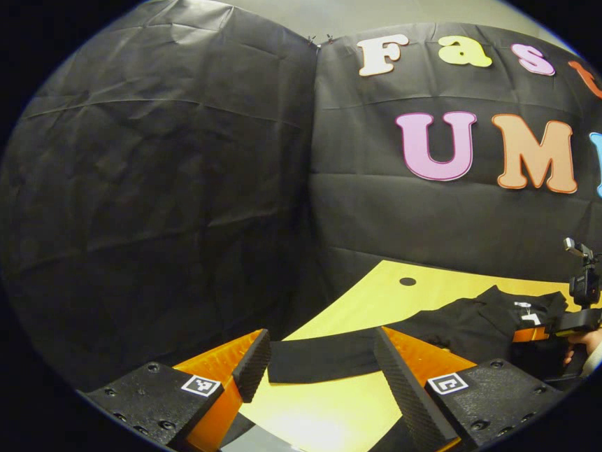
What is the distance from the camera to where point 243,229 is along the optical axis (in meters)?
0.646

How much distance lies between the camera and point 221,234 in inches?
22.79

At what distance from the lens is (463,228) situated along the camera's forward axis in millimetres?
608

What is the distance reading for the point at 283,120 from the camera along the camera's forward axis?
761 mm

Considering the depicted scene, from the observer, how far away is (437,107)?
0.586 metres

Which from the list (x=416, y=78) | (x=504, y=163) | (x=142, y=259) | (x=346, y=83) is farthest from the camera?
(x=346, y=83)

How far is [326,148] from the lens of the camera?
93.7 centimetres

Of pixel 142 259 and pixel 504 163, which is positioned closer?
pixel 142 259

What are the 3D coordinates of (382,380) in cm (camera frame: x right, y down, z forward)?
(11.8, 27.4, 24.8)

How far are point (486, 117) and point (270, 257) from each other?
96.3cm

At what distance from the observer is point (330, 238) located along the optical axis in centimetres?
97.5

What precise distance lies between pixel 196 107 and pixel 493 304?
899 millimetres

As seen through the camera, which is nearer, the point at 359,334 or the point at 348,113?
the point at 359,334

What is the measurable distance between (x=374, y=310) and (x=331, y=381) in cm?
22.6

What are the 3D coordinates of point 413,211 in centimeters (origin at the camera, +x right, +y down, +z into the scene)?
(40.4, -5.9, 72.3)

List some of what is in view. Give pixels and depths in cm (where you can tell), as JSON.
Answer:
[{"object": "table", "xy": [308, 427]}, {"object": "jacket", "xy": [469, 325], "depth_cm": 29.7}]

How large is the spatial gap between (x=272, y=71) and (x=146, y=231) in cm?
77.2

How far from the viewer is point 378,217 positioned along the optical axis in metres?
0.818
